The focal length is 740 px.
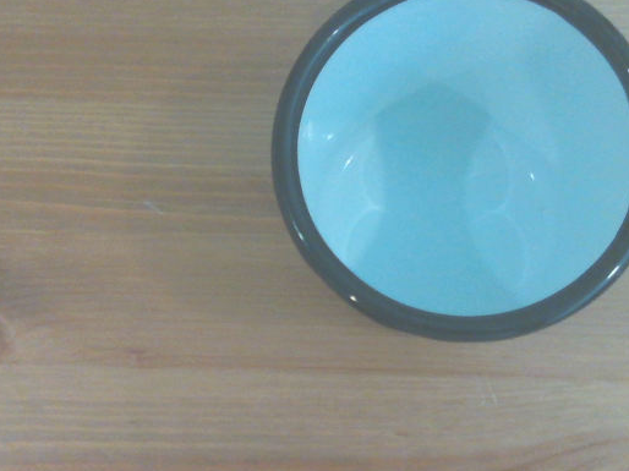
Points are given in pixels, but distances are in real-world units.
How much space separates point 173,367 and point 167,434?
0.022m

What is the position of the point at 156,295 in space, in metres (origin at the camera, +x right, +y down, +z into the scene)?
(-0.054, 0.020, 0.252)

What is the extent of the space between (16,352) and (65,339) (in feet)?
0.055

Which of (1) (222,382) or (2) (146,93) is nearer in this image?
(1) (222,382)

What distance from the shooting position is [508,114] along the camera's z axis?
0.235 meters

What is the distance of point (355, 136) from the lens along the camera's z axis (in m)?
0.241

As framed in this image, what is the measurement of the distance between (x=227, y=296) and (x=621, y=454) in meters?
0.137

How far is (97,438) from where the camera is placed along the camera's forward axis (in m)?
0.245

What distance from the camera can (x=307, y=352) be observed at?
0.245 m

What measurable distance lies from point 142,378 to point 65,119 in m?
0.096

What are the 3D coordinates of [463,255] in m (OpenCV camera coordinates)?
(0.047, 0.006, 0.235)

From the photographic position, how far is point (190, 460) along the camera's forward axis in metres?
0.241

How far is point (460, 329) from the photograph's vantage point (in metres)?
0.200

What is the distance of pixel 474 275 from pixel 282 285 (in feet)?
0.210

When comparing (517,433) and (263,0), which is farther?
(263,0)

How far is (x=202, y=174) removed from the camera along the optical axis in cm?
25.9

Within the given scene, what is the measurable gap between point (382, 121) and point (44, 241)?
122 mm

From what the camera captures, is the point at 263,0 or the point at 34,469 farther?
the point at 263,0

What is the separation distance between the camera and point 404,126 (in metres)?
0.243

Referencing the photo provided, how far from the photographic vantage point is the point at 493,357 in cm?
24.0

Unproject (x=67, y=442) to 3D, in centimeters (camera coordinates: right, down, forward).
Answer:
(-8.1, 6.8, 24.5)
